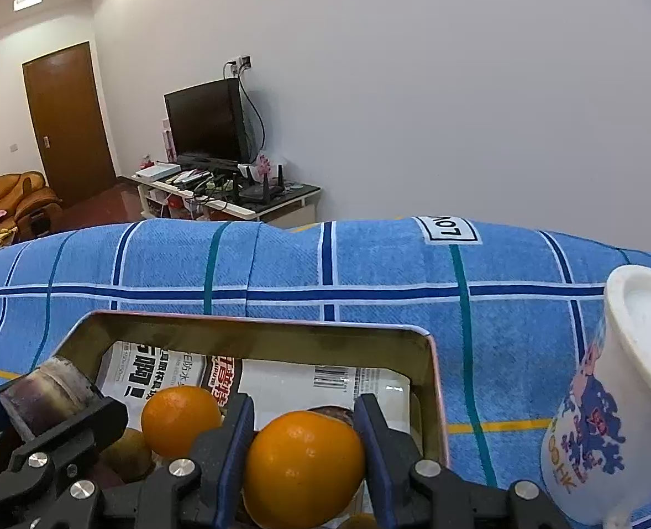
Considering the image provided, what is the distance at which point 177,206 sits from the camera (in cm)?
187.1

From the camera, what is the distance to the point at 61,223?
9.359ft

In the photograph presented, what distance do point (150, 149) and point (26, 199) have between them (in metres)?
1.442

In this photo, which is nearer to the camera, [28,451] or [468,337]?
[28,451]

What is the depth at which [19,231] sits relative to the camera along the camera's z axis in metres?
2.149

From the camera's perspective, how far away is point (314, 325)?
0.527ft

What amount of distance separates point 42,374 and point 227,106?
1643mm

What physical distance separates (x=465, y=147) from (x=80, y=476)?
115.8 centimetres

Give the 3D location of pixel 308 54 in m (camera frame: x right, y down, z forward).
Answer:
(-0.055, -0.886, 1.225)

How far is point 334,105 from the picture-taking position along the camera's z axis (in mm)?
1266

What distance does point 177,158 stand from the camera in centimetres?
204.0

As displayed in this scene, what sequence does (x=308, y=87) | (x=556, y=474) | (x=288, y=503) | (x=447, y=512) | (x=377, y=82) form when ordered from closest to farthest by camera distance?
(x=447, y=512), (x=288, y=503), (x=556, y=474), (x=377, y=82), (x=308, y=87)

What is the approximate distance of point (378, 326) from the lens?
0.156 m

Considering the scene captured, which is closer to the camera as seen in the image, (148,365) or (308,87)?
(148,365)

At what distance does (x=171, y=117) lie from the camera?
6.117 ft

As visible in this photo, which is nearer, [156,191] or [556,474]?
[556,474]

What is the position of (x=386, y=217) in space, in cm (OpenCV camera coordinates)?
(24.2, -19.1, 134.2)

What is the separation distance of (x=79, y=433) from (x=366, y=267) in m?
0.166

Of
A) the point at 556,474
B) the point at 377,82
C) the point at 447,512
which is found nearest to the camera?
the point at 447,512

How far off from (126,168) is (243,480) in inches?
165.38

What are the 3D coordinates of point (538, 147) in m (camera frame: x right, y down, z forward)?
(0.626, -0.369, 0.820)

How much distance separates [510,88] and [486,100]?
0.311ft

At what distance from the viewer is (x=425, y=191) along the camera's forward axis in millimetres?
1172
